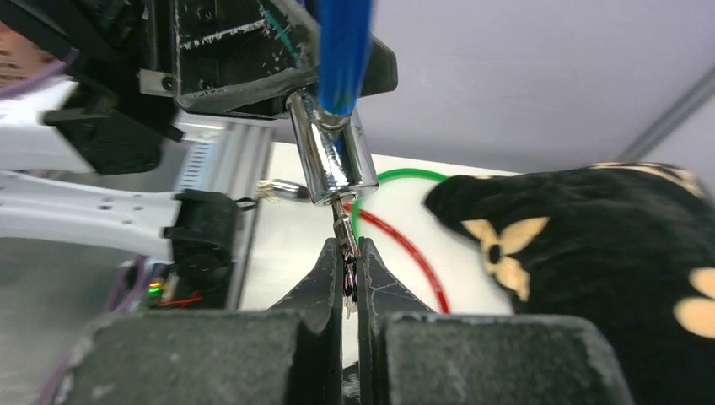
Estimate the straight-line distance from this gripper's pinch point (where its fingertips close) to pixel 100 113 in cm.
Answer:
20.7

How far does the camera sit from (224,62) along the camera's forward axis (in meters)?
0.151

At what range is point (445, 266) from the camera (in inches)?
22.71

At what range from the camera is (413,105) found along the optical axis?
0.660 metres

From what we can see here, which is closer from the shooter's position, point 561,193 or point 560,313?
point 560,313

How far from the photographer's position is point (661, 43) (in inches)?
22.08

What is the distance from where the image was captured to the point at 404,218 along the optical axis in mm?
621

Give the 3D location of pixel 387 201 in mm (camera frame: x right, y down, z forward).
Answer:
(55, -5, 637)

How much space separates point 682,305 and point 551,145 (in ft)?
1.391

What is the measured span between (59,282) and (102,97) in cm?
34.9

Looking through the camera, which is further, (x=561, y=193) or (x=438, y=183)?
(x=438, y=183)

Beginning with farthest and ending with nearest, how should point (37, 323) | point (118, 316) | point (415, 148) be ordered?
point (415, 148)
point (37, 323)
point (118, 316)

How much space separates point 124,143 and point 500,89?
579 mm

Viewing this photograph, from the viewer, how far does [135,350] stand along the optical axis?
0.032 metres

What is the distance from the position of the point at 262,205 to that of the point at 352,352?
0.532 meters

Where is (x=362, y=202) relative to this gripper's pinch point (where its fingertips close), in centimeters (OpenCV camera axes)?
(1.4, -2.0, 47.8)

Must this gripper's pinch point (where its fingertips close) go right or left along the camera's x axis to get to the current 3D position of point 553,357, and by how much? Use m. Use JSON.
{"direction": "right", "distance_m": 0.019}

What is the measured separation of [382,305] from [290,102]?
0.081m

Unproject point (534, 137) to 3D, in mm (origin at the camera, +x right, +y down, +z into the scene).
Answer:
(353, -130, 717)

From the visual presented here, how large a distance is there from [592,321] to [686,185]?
0.249 meters

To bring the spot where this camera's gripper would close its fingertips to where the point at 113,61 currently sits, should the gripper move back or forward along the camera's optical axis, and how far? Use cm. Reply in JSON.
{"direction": "forward", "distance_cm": 7.7}

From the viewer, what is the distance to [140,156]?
0.272 metres

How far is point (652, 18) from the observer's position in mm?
532

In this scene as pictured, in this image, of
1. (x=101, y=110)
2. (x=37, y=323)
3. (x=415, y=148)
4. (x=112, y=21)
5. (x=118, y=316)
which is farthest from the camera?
(x=415, y=148)

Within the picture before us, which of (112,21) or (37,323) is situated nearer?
(112,21)

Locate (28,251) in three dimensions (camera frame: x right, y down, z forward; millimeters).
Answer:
(-435, 63, 480)

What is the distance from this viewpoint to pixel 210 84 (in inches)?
6.08
